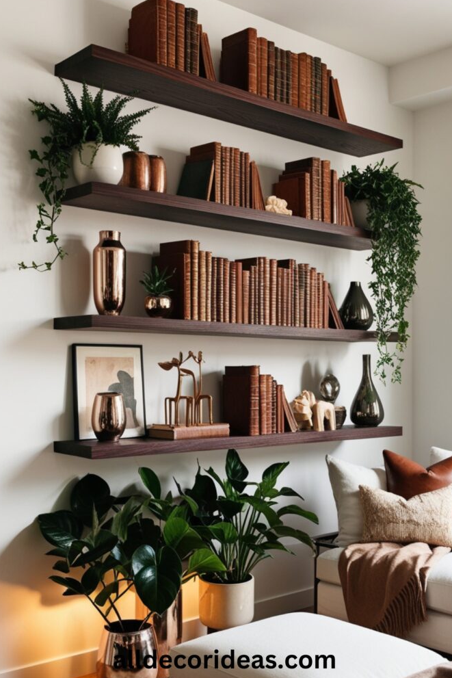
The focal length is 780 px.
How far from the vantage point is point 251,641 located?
2.18 metres

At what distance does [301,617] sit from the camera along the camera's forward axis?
2.41 metres

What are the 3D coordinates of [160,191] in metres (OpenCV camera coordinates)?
(-0.26, -0.58, 3.07)

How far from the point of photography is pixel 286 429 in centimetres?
356

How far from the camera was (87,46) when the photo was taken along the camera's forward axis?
3107 millimetres

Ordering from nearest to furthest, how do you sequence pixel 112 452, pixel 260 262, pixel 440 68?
1. pixel 112 452
2. pixel 260 262
3. pixel 440 68

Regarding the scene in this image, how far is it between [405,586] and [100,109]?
2.16m

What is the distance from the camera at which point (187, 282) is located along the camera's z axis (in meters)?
3.11

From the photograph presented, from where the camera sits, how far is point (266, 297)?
135 inches

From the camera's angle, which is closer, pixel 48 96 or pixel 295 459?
pixel 48 96

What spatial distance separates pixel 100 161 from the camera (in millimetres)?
2872

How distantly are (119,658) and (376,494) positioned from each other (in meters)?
1.30

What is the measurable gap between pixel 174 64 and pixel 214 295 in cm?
93

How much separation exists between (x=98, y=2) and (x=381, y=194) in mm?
1601

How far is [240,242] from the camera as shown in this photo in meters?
3.62

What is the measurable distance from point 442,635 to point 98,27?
8.97 ft

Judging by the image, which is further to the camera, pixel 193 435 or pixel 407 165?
pixel 407 165

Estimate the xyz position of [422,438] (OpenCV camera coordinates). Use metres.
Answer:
(1.13, 0.57, 4.45)

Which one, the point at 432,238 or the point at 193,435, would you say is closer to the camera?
the point at 193,435

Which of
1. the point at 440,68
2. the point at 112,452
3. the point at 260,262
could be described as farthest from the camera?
the point at 440,68

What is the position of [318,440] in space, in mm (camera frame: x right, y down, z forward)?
(427, 471, 3593)

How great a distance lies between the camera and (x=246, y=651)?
2.12 meters

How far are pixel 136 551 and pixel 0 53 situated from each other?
72.9 inches
